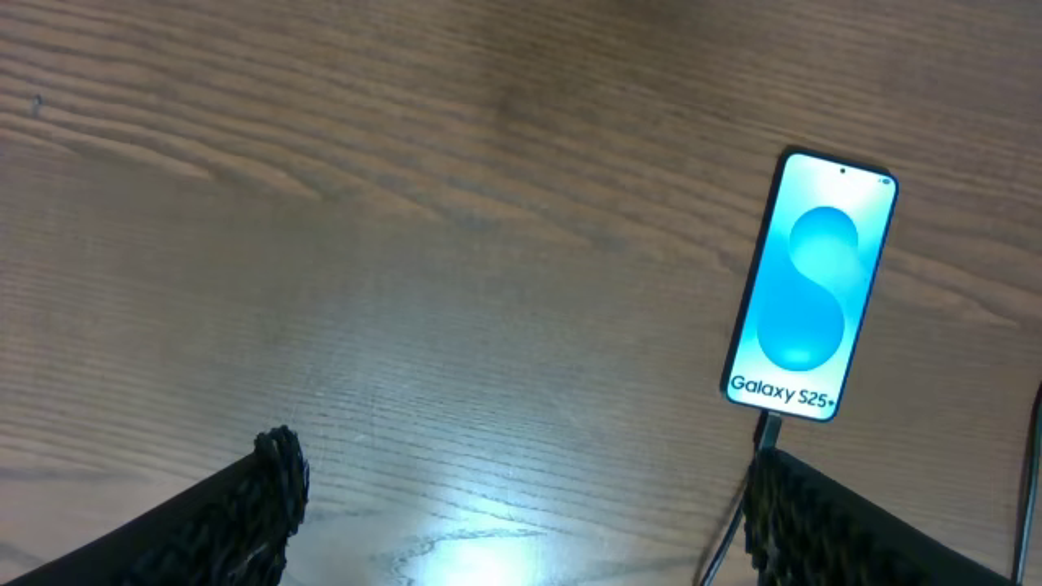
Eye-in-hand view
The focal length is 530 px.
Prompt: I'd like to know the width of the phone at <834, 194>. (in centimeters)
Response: 7.5 centimeters

